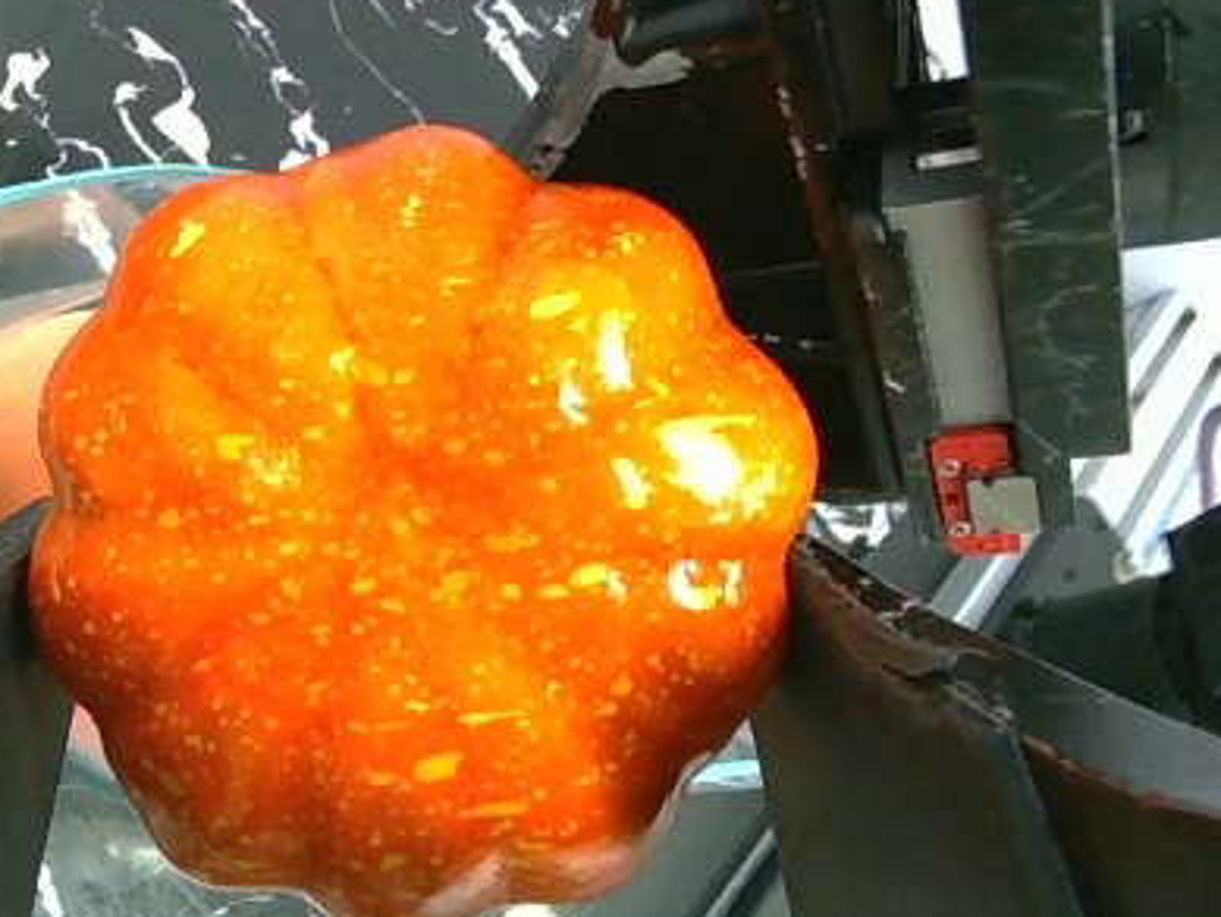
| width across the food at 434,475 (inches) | 3 |
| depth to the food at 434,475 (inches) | 4 |
